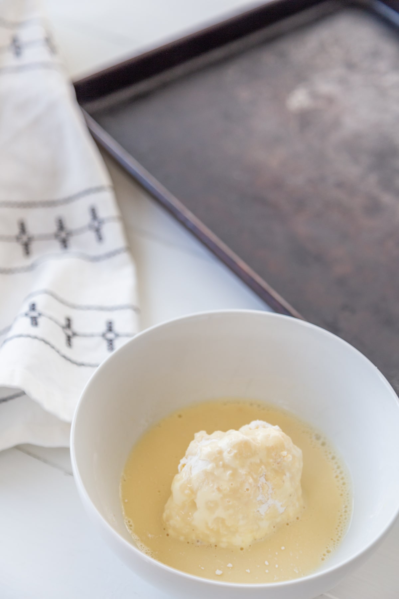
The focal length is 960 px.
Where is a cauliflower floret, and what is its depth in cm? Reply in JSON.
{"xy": [235, 486], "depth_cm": 38.6}
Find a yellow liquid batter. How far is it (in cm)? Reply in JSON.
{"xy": [260, 554], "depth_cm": 38.9}
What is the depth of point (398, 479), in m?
0.385
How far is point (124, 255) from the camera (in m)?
0.534
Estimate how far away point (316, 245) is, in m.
0.540
